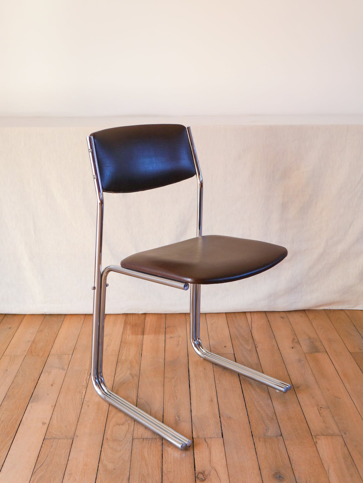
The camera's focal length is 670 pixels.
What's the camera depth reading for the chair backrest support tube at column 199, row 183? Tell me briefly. Somewhere near 1.95 m.
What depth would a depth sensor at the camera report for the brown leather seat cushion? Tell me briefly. 1.71 m or so.
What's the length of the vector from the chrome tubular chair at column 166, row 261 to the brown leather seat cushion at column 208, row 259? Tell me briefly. Just about 0.10 m.
